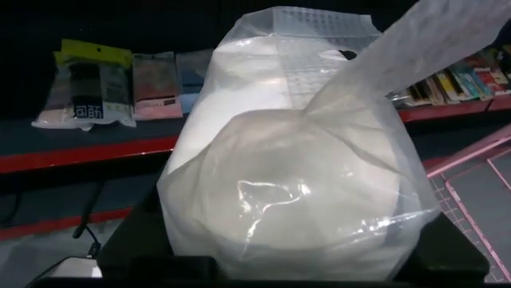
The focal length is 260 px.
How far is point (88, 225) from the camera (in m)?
0.948
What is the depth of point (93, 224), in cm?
95.1
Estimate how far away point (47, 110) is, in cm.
61.4
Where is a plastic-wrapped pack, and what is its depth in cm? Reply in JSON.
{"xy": [155, 77], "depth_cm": 67.5}
